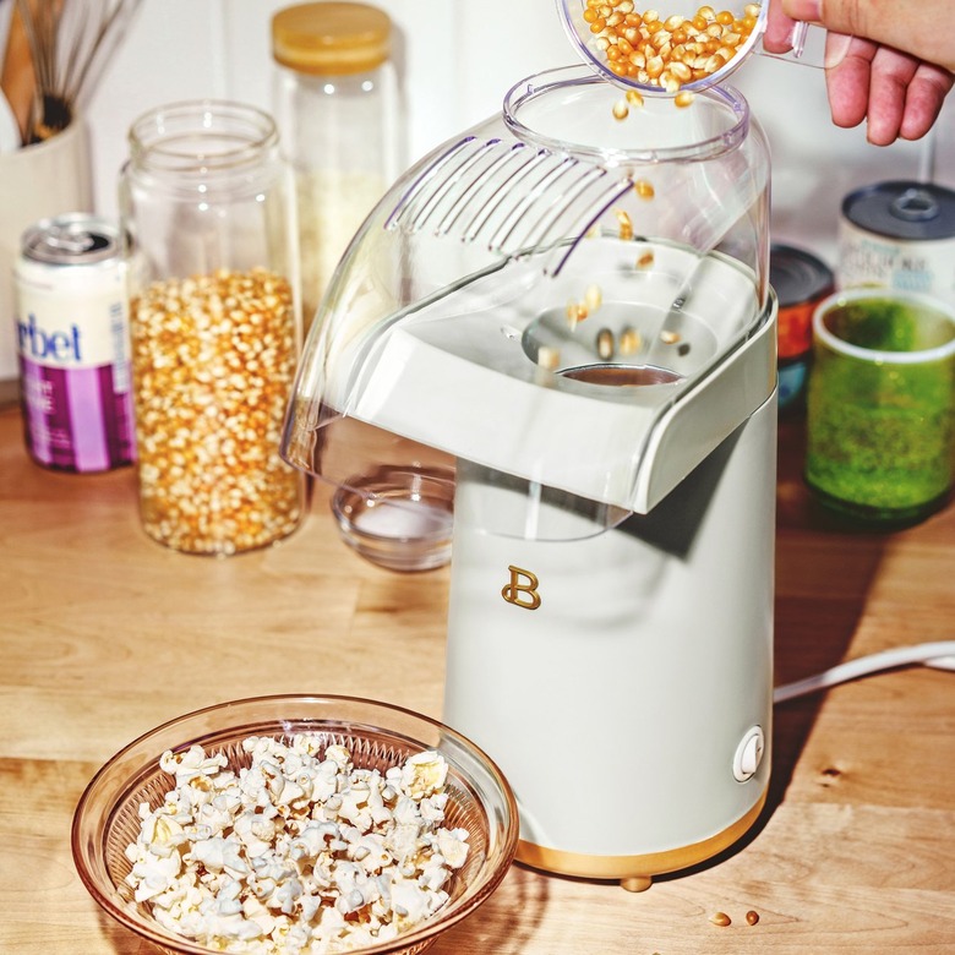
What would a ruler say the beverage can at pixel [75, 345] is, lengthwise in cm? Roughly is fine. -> 12
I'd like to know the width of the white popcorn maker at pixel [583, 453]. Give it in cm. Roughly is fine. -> 18
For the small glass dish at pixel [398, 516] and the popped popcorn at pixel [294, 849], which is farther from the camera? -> small glass dish
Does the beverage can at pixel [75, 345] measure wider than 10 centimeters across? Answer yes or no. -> no
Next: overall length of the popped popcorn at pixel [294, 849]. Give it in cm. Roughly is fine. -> 12
